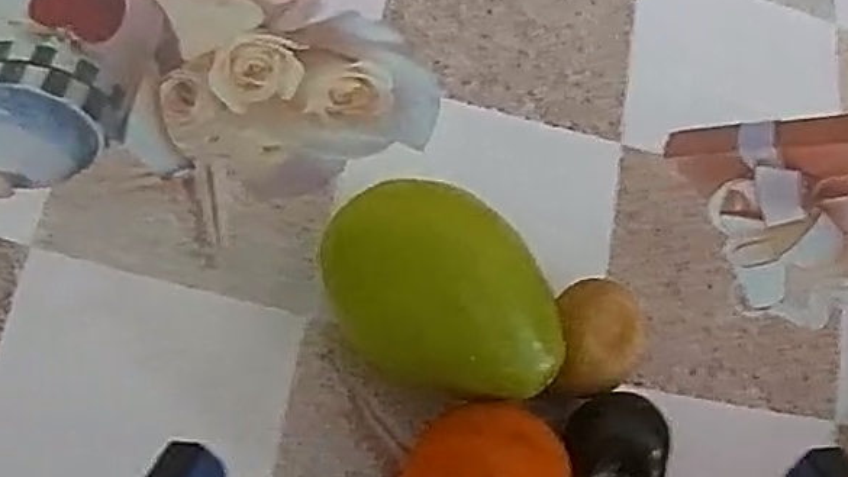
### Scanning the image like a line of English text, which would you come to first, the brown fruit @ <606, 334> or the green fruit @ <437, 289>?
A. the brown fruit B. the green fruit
B

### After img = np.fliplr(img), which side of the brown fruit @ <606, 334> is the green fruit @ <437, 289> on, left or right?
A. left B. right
B

